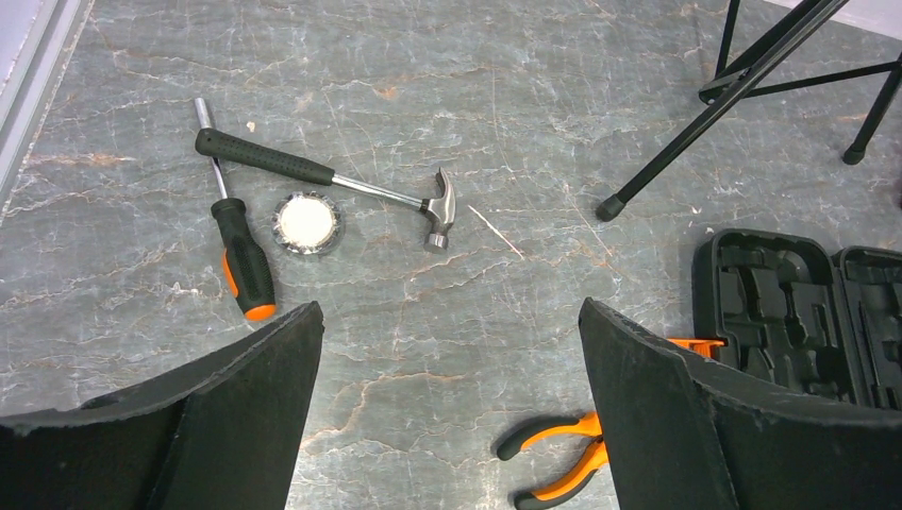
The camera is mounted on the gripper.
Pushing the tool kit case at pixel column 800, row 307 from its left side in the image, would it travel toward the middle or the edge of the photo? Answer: The edge
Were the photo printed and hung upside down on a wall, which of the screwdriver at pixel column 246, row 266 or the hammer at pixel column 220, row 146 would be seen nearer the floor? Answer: The hammer
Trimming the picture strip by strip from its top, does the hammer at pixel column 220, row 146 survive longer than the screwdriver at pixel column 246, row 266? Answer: No
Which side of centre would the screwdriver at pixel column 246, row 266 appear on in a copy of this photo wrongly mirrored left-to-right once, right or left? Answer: Right
